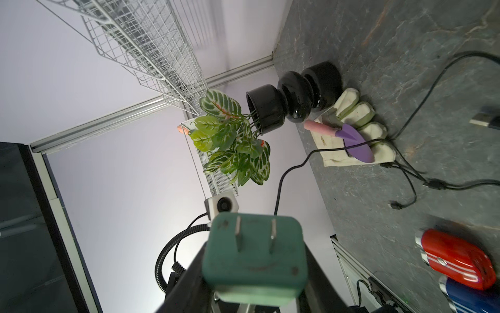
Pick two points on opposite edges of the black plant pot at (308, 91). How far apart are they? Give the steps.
Physical size: about 9.6 cm
Edge pixels: (284, 73), (306, 117)
Size in the image = sqrt((306 - 284)^2 + (117 - 73)^2) = 49 px
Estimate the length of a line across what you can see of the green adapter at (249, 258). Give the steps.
Physical size: about 3.9 cm
Edge pixels: (203, 255), (306, 263)
Size in the image = sqrt((306 - 203)^2 + (263 - 255)^2) = 103 px
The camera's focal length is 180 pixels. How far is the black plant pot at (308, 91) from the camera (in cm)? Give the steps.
Depth = focal length * physical size / size in the image = 180 * 9.6 / 49 = 35.3 cm
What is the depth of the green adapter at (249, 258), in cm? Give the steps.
Depth = focal length * physical size / size in the image = 180 * 3.9 / 103 = 6.8 cm
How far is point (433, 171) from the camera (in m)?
0.24
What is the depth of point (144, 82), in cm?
54.9
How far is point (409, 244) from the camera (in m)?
0.33
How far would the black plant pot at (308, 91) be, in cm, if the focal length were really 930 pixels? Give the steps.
Depth = focal length * physical size / size in the image = 930 * 9.6 / 49 = 182.2 cm
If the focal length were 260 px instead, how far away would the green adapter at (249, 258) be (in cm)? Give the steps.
Depth = focal length * physical size / size in the image = 260 * 3.9 / 103 = 9.8 cm
